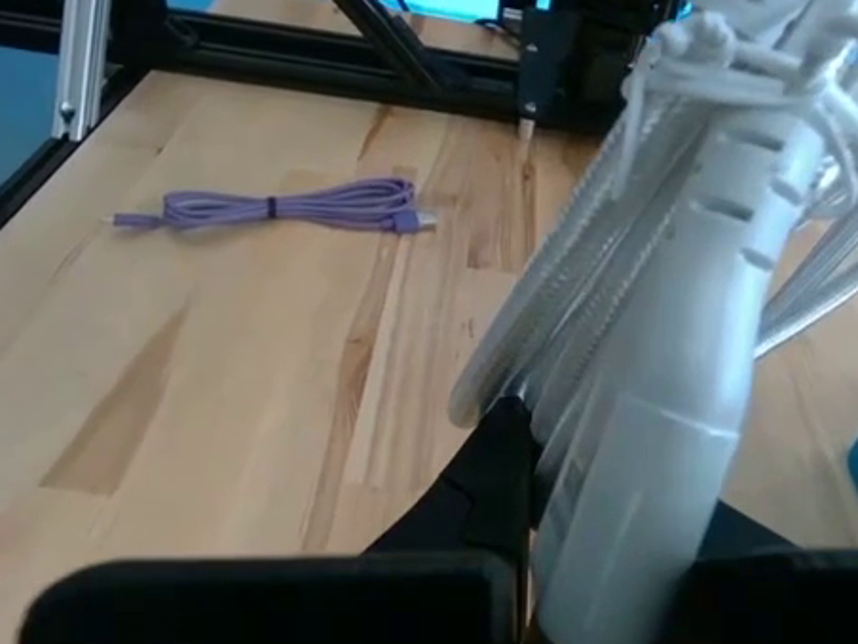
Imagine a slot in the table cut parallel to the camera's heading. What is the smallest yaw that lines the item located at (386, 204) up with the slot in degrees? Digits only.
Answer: 82
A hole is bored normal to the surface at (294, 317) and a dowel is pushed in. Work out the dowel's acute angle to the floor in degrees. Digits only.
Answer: 90
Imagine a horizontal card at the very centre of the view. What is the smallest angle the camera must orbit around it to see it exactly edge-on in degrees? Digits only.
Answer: 49
